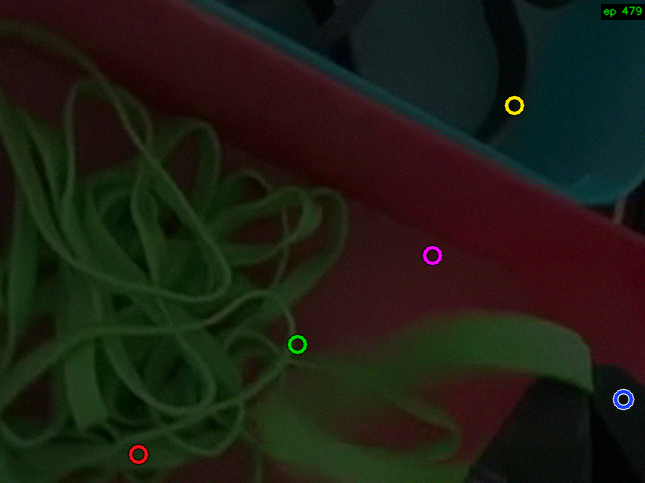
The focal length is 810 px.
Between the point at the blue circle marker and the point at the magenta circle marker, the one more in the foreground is the point at the blue circle marker.
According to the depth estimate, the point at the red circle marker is 0.20m from the camera.
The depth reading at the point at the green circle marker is 0.22m.
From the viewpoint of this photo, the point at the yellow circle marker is 0.23m away.
